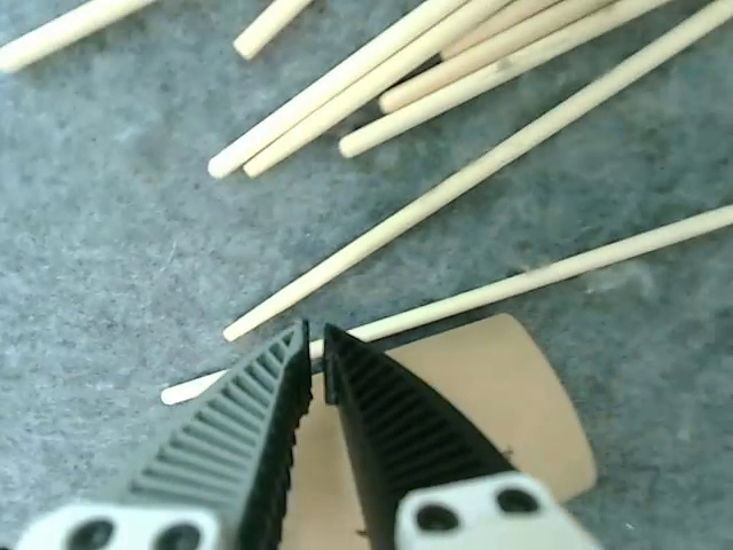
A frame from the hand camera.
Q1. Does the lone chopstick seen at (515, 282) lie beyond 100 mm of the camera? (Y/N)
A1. Y.

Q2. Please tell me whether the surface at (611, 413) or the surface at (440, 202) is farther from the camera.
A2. The surface at (611, 413).

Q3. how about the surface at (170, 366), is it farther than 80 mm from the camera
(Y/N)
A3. Y.

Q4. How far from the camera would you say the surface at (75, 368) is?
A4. Around 173 mm.

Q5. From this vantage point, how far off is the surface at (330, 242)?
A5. Around 153 mm.

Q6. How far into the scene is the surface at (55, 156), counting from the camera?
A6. Around 142 mm.

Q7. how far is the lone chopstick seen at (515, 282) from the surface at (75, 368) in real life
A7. Around 146 mm.

